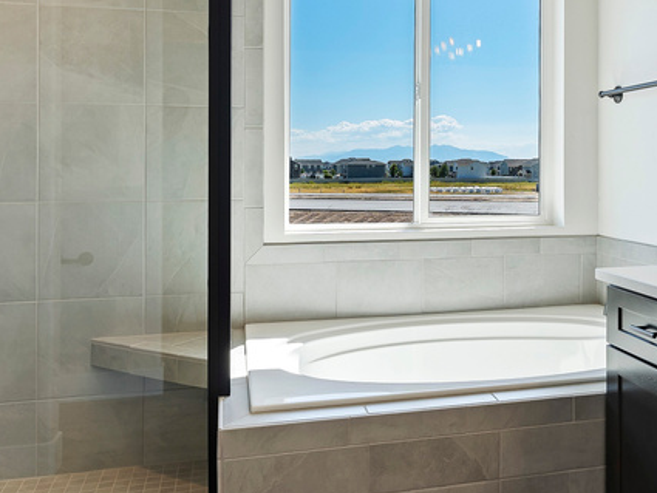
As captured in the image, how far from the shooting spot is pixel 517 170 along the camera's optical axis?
3.24 m

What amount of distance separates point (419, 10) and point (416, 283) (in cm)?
116

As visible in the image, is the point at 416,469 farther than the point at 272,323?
No

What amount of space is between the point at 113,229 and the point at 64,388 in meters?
0.44

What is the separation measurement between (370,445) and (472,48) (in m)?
1.89

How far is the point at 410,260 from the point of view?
3.07 metres

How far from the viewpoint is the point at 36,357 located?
2.21 metres

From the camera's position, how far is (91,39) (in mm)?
2155

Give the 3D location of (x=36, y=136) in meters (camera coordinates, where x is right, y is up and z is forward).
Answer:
(-0.76, 0.30, 2.15)

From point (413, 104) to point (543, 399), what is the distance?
60.8 inches

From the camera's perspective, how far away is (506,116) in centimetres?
322

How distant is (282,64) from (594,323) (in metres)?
1.59

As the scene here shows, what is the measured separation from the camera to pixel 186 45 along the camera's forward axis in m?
2.17

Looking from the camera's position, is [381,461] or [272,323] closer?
[381,461]

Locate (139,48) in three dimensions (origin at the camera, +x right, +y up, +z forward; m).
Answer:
(-0.51, 0.56, 2.17)

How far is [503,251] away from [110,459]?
166cm

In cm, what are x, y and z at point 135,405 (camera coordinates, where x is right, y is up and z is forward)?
(-51, -43, 225)

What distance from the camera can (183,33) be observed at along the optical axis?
2.17m

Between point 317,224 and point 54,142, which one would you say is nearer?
point 54,142

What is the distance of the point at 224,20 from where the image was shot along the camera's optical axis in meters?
2.15

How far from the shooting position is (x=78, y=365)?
223cm
